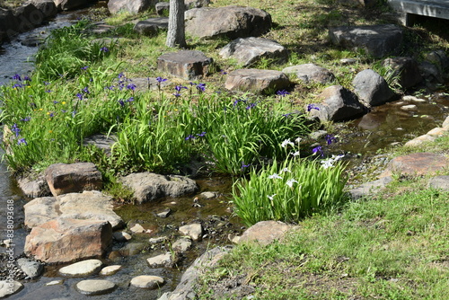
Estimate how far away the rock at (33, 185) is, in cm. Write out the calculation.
Edge pixels: (18, 186), (48, 186)
Physical size ≈ 34.9 cm
Size in the image = 48 - 18 = 30 px
Focal length ≈ 600 px
Depth = focal length * physical size / size in the image = 600 * 34.9 / 30 = 698.0 cm
